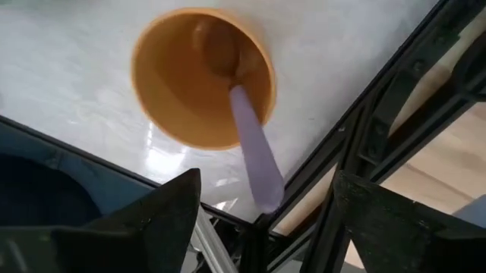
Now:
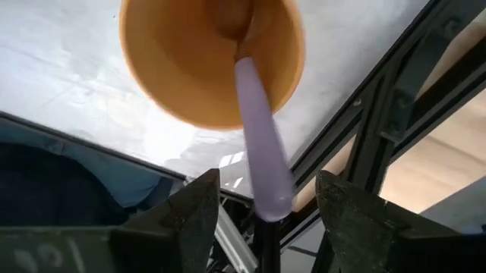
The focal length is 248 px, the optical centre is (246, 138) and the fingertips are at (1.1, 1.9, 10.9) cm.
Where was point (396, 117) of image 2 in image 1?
[374, 141]
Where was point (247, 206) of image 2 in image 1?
[237, 230]
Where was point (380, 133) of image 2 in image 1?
[359, 155]
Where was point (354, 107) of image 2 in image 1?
[339, 132]
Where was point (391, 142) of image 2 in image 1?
[370, 164]
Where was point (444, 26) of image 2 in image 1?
[413, 66]
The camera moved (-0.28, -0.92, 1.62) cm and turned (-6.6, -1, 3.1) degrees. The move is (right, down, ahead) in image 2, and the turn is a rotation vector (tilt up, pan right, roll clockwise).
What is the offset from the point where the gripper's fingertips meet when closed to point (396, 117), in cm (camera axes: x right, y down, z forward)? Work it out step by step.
In image 1: (374, 141)
Lens distortion: small, but the point shifts too little to triangulate reliably
Depth ≈ 16.1 cm
Right of the camera = (x − centre x) × depth / focal length = (396 − 246) × 16.1 / 248 = 9.7 cm
Down from the camera = (y − centre y) × depth / focal length = (117 − 138) × 16.1 / 248 = -1.4 cm
Offset = (right, down, depth) − fingertips = (9.7, -1.4, 16.1) − (1.1, 1.9, 10.9) = (8.6, -3.3, 5.2) cm
Between the fingers? no
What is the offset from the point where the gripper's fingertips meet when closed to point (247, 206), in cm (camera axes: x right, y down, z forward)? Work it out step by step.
In image 1: (237, 230)
Lens distortion: small, but the point shifts too little to triangulate reliably
Depth ≈ 31.8 cm
Right of the camera = (x − centre x) × depth / focal length = (247 − 246) × 31.8 / 248 = 0.1 cm
Down from the camera = (y − centre y) × depth / focal length = (206 − 138) × 31.8 / 248 = 8.7 cm
Offset = (right, down, depth) − fingertips = (0.1, 8.7, 31.8) − (1.1, 1.9, 10.9) = (-1.0, 6.8, 20.9) cm
Between the fingers? no
